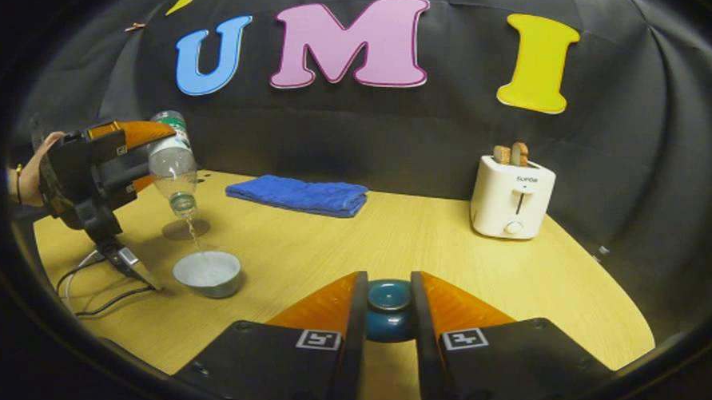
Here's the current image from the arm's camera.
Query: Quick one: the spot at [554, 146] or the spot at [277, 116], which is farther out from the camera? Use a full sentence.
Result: Of the spot at [277, 116] and the spot at [554, 146], the one with the larger depth is the spot at [277, 116].
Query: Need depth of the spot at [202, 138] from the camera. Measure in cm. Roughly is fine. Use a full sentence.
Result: The spot at [202, 138] has a depth from the camera of 69cm.
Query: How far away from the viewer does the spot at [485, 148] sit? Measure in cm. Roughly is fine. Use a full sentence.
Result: The camera sees the spot at [485, 148] at a depth of 50cm.
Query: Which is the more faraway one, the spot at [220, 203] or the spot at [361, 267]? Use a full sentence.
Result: Looking at the spot at [220, 203] and the spot at [361, 267], the one further back is the spot at [220, 203].
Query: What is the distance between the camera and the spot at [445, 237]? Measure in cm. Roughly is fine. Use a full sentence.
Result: From the lens, the spot at [445, 237] is about 40cm away.
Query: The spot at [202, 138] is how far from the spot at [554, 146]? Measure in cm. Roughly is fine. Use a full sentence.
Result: The direct distance between the spot at [554, 146] and the spot at [202, 138] works out to 108cm.
